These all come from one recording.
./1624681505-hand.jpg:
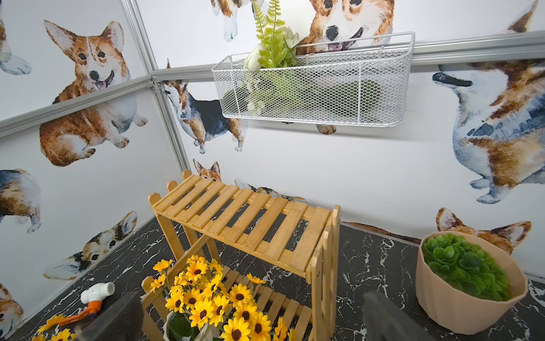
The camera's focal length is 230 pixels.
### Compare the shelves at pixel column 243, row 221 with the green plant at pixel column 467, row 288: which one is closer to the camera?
the shelves

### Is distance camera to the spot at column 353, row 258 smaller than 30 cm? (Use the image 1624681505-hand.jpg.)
no

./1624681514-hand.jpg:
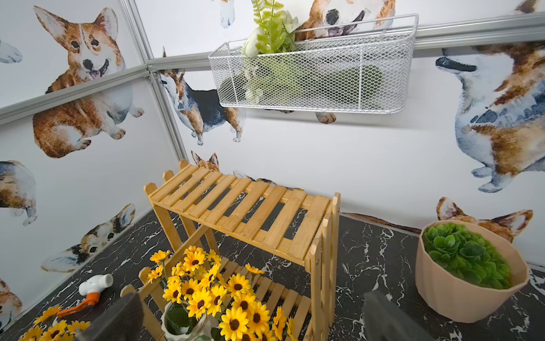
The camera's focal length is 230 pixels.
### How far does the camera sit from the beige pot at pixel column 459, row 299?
about 39.5 cm

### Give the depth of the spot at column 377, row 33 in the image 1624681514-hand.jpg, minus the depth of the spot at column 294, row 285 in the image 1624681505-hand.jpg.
-8.5 cm

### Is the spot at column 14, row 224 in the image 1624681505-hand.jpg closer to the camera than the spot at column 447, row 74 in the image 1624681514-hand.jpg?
no

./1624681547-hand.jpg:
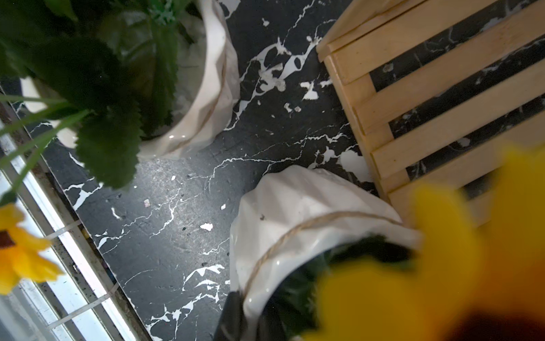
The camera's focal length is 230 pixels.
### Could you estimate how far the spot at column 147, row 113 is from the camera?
about 9.4 cm

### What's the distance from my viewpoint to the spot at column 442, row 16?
about 15.0 cm

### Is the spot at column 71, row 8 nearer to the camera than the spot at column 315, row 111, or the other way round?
the spot at column 71, row 8

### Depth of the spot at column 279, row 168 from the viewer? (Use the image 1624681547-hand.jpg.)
about 17.6 cm

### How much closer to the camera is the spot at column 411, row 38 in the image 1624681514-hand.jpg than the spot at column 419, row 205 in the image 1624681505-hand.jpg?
24.0 cm

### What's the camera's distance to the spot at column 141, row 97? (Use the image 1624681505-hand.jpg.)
about 76.7 cm

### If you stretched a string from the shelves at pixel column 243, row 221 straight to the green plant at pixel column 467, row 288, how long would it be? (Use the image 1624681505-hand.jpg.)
about 38.6 cm

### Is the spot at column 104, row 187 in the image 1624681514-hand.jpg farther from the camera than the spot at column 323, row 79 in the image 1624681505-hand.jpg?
yes

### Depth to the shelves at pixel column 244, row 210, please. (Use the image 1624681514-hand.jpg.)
about 31.4 cm

